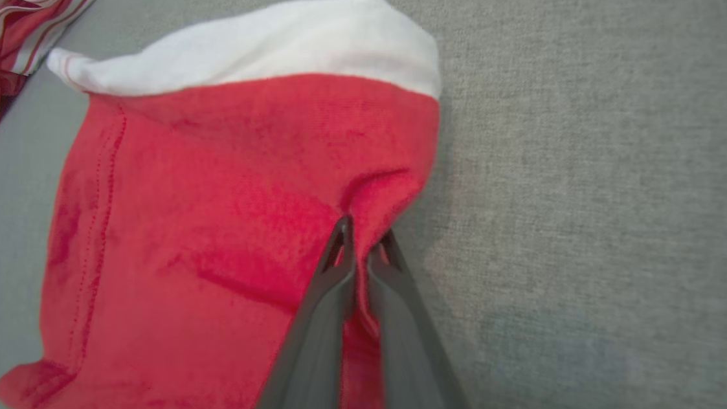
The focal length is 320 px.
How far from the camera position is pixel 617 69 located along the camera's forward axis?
4.47 inches

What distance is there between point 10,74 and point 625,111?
55.2 centimetres

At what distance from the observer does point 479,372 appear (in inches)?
4.16

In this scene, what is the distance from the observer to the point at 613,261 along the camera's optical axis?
3.94 inches

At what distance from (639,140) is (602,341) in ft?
0.216

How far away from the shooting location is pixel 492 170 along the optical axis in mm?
119

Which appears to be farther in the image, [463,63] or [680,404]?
[463,63]

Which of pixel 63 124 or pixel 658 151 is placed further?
pixel 63 124

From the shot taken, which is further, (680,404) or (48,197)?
(48,197)

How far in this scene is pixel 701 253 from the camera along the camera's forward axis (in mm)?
93

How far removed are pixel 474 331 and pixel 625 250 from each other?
0.172 ft

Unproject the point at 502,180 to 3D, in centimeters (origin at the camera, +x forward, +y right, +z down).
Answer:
(11.7, 5.0, -0.8)

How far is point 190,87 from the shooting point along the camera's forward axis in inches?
3.87

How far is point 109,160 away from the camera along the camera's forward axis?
143 millimetres

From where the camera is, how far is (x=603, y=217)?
0.340 feet

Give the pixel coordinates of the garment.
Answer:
[226,225]

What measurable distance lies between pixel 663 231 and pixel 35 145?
1.428 ft

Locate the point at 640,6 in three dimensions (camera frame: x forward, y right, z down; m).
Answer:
(0.117, 0.104, -0.075)
